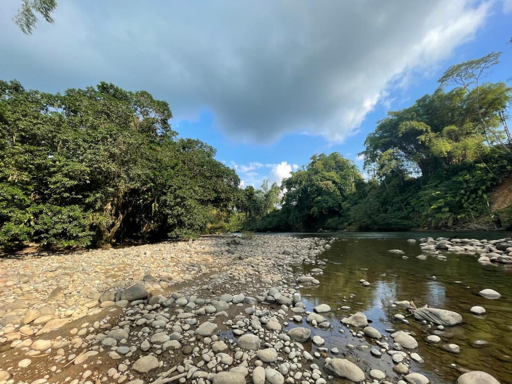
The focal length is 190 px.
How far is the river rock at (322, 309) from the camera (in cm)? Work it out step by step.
Edge pixels: (313, 309), (330, 307)
True size ≈ 36.7 cm
Size in the image = √((330 − 313)² + (309 − 307)²) = 17 px
Distance from the camera = focal length × true size / size in the image = 190 × 36.7 / 17 = 410.2 cm
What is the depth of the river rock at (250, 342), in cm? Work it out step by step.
Edge pixels: (237, 342), (260, 342)
True size ≈ 35.3 cm
Size in the image = 260 − 237 = 23 px
Distance from the camera = focal length × true size / size in the image = 190 × 35.3 / 23 = 291.6 cm
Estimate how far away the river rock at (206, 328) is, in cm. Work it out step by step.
Edge pixels: (195, 330), (218, 330)
True size ≈ 39.2 cm
Size in the image = 218 − 195 = 23 px
Distance from the camera = focal length × true size / size in the image = 190 × 39.2 / 23 = 323.8 cm
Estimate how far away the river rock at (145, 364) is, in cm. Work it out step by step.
Edge pixels: (132, 369), (158, 359)
True size ≈ 35.3 cm
Size in the image = √((158 − 132)² + (369 − 359)²) = 28 px
Distance from the camera = focal length × true size / size in the image = 190 × 35.3 / 28 = 239.5 cm
